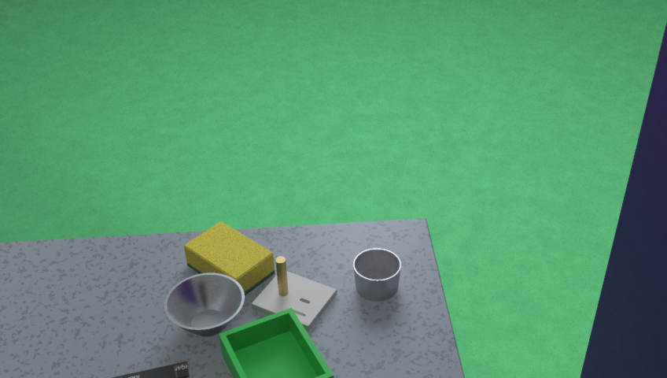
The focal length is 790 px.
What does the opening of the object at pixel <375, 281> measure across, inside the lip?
61 mm
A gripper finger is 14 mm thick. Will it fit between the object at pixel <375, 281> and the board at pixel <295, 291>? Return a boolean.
True
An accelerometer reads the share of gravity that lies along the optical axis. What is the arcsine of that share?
37°
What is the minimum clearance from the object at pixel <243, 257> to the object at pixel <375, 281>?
113 mm
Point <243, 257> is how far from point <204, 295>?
75 mm
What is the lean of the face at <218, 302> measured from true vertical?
37°
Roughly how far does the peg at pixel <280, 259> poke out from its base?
60 mm
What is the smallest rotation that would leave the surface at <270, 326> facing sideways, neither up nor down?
0°
